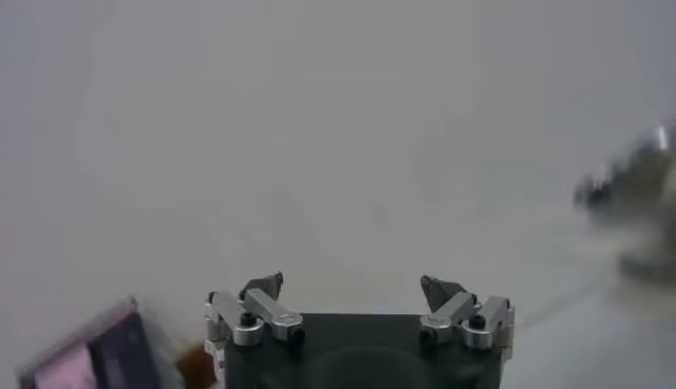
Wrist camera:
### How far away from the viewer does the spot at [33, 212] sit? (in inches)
Close to 32.6 inches.

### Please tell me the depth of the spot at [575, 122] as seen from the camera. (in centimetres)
The depth is 61.0 centimetres.

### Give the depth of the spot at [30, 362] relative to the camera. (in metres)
The camera is 0.842 metres from the spot at [30, 362].

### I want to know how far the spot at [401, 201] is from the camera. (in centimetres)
About 67.5 centimetres from the camera.

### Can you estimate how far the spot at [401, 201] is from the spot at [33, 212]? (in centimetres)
Roughly 87.1 centimetres.

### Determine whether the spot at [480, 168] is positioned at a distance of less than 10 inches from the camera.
No

